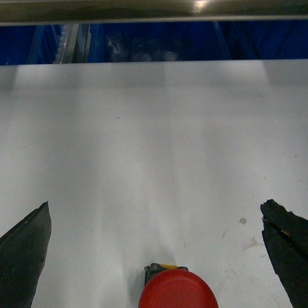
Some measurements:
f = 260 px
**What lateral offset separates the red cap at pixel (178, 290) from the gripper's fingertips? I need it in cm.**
Right by 1.3 cm

